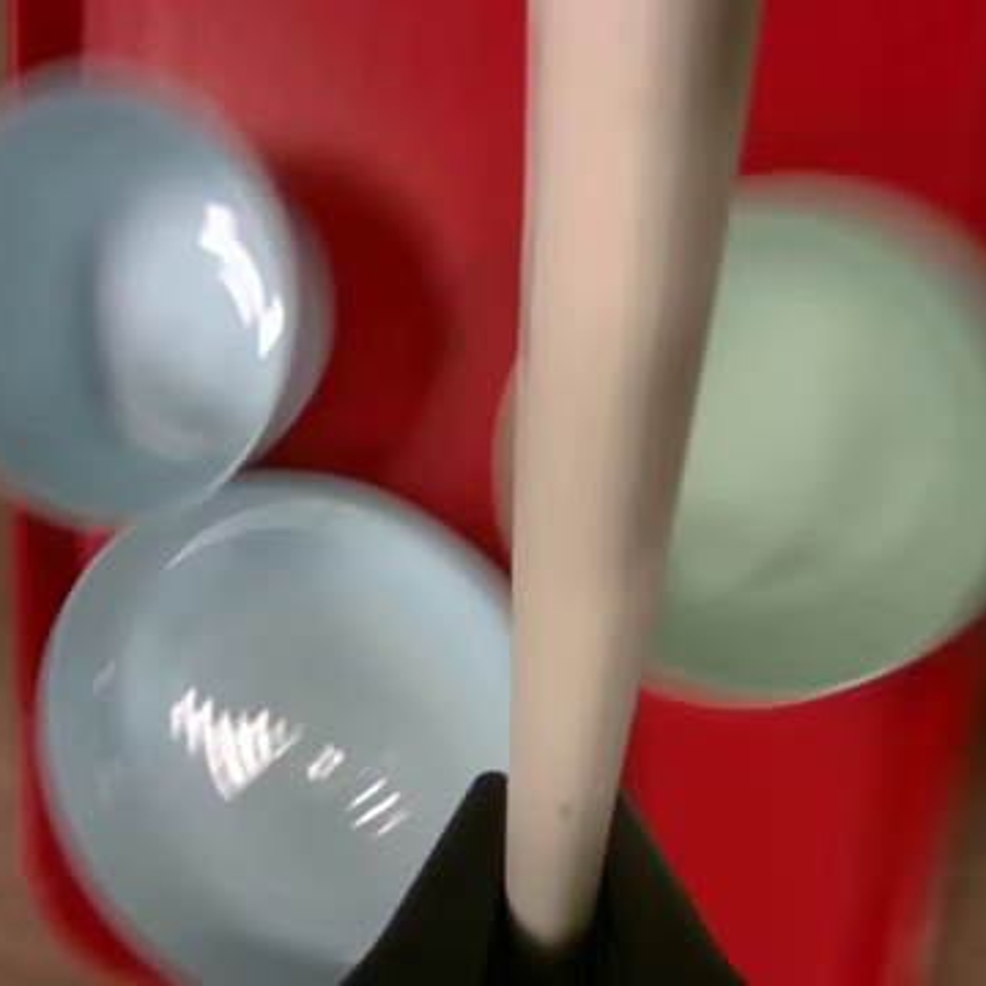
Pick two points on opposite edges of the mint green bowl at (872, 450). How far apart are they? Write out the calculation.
True span ≈ 12.7 cm
Opposite edges: (829, 691), (919, 207)
Apparent span = √((919 − 829)² + (691 − 207)²) = 492 px
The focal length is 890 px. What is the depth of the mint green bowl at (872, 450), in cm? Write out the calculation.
Depth = focal length × true span / apparent span = 890 × 12.7 / 492 = 23.0 cm
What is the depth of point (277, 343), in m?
0.271
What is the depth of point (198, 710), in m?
0.301
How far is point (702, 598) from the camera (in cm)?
25.6
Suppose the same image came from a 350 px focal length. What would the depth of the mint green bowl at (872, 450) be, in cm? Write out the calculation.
Depth = focal length × true span / apparent span = 350 × 12.7 / 492 = 9.0 cm
